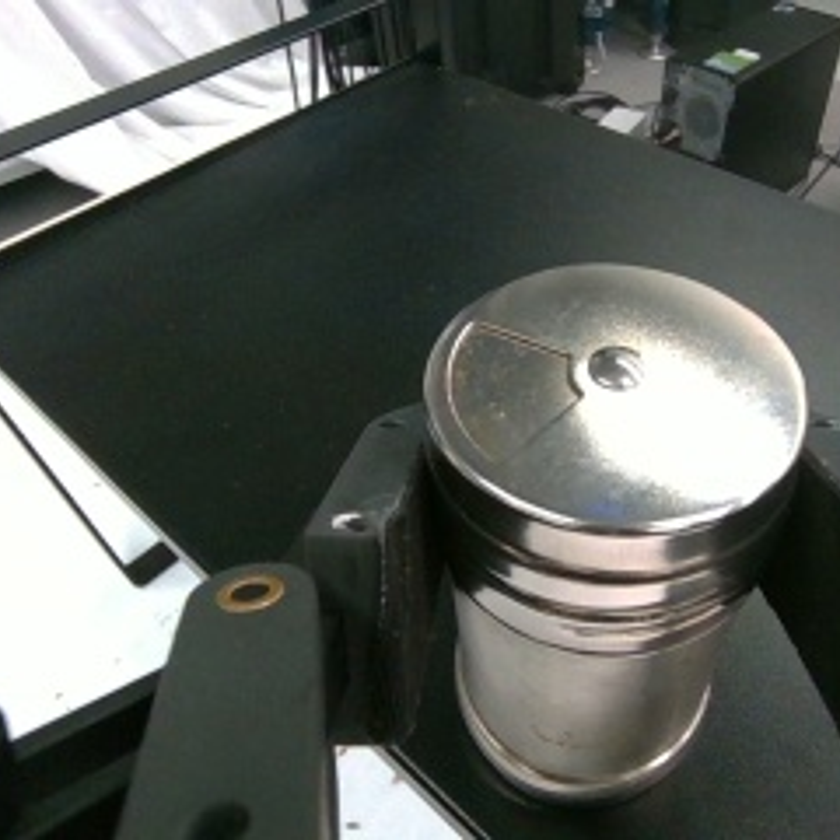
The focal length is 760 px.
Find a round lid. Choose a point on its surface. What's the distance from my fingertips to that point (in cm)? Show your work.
Where the fingertips would meet: pixel (587, 462), depth ≈ 11.2 cm
Round lid: pixel (617, 393), depth ≈ 7.0 cm
Ahead = object depth - fingertip depth = 7.0 - 11.2 = -4.2 cm
Right of the fingertips ≈ -0.1 cm
Down from the fingertips ≈ -0.9 cm
Straight-line distance = √(ahead² + right² + down²) = √((-4.2)² + (-0.1)² + (-0.9)²) = 4.3 cm
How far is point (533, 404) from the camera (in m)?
0.069
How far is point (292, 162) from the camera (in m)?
0.269
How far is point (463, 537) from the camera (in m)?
0.071
